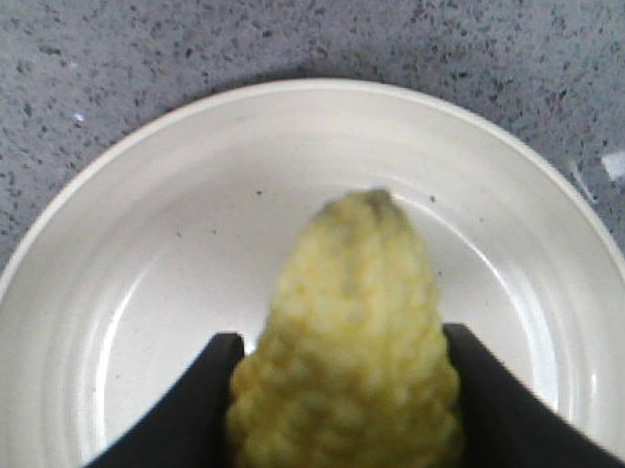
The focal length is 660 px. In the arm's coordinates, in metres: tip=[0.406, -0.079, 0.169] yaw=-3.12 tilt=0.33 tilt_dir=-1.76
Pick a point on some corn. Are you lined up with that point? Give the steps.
Corn: pixel (345, 434)
Spot straight below the gripper: (340, 371)
Error right in the image ≈ -0.002 m
Error up in the image ≈ 0.000 m
Image right, in the arm's axes = (cos(yaw), sin(yaw)) = (cos(-3.12), sin(-3.12)) = (-1.000, -0.022)
Image up, in the arm's axes = (-sin(yaw), cos(yaw)) = (0.022, -1.000)
Move = error right * image right + error up * image up = -0.002 * (-1.000, -0.022) + 0.000 * (0.022, -1.000) = (0.002, 0.000) m
Target = tip + move = (0.406, -0.079) + (0.002, 0.000) = (0.408, -0.079) m
Length of the move = sqrt(0.002^2 + 0.000^2) = 0.002 m
Lined up (within 0.02 m)? 0.002 < 0.02, so yes
